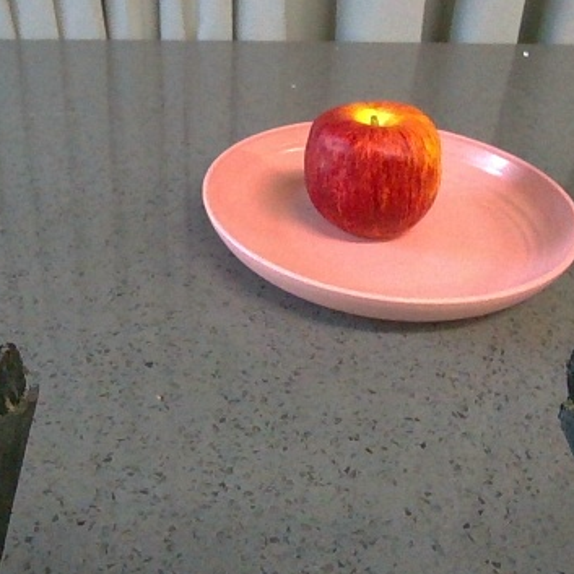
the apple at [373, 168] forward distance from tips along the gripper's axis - 0.202 m
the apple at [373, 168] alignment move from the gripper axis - 0.062 m to the right, then 0.066 m down
